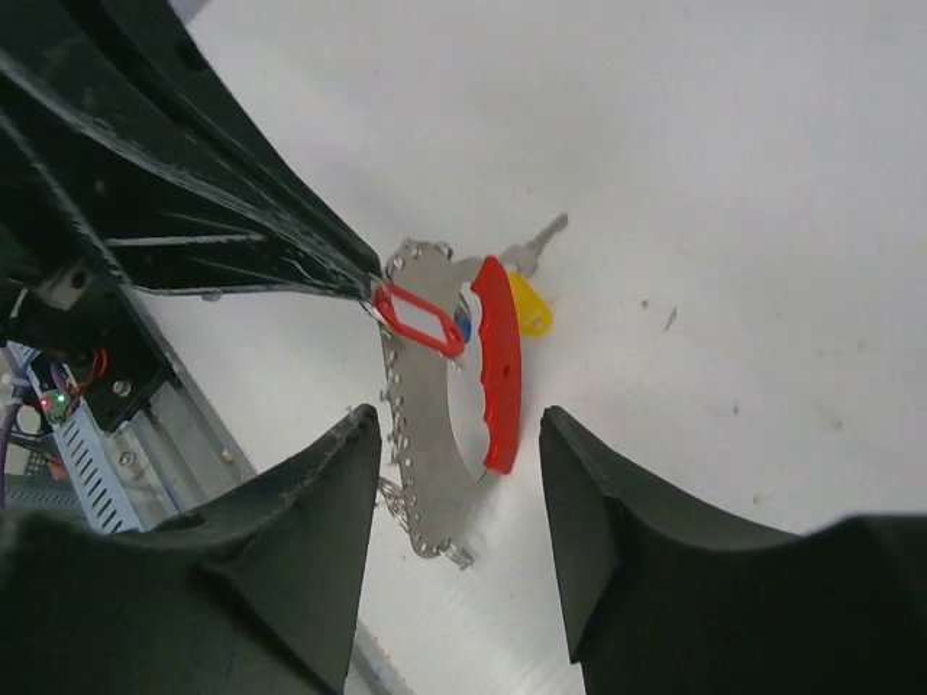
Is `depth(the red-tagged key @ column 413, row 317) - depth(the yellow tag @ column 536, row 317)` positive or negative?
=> negative
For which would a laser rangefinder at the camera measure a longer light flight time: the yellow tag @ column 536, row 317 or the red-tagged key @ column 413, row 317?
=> the yellow tag
